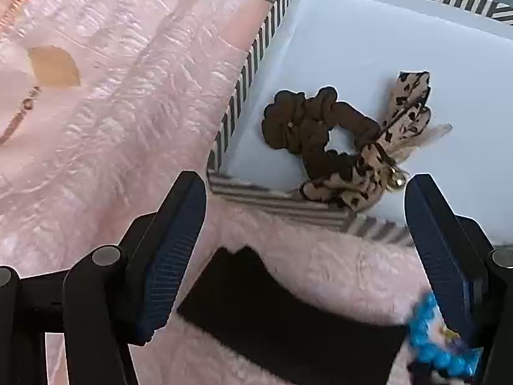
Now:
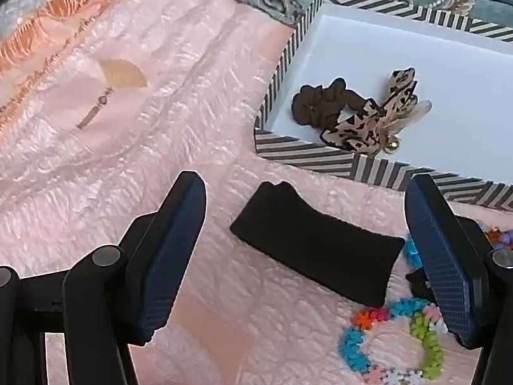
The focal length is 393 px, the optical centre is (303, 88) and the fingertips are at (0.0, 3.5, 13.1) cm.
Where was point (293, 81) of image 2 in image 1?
[266, 81]
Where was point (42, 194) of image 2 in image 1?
out of view
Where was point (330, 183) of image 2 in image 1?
[312, 237]
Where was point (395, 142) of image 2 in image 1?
[401, 179]
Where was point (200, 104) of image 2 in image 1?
[139, 120]
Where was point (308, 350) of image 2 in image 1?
out of view
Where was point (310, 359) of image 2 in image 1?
out of view
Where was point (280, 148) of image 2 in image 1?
[245, 195]
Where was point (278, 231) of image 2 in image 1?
[242, 315]
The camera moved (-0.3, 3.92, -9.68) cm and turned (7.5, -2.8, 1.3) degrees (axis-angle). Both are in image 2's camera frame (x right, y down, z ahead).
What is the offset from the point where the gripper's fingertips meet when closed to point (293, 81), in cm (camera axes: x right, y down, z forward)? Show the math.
Same point in image 1: (266, 81)
Lens distortion: small
Corrected for the turn = (266, 81) rotated by (-7.5, 2.8, -1.3) degrees = (286, 133)
Disparity in y = 133 - 81 = 52 px
Pixels from centre = 133 - 88 = 45 px
Depth = (focal length * move down - pixels from centre * move ahead) / disparity = (393 * 3.92 - 45 * (-9.68)) / 52 = (1540.56 - (-435.6)) / 52 = 1976.16 / 52 = 38.0 cm
Right of the camera = (x - centre x) * depth / focal length = (293 - 303) * 38.0 / 393 = -1.0 cm
Down from the camera = (y - centre y) * depth / focal length = (81 - 88) * 38.0 / 393 = -0.7 cm
From the fingertips = (right, down, depth) - fingertips = (-1.0, -0.7, 38.0) - (0.0, 3.5, 13.1) = (-1.0, -4.2, 24.9) cm
Between the fingers? no
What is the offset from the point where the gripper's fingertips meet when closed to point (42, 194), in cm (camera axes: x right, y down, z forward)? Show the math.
Same point in image 1: out of view, so can't triangulate
Depth by eye ~ 24.3 cm
Right of the camera ~ -19.9 cm
Down from the camera ~ 8.1 cm
From the fingertips = (right, down, depth) - fingertips = (-19.9, 8.1, 24.3) - (0.0, 3.5, 13.1) = (-19.9, 4.6, 11.2) cm
Between the fingers? no
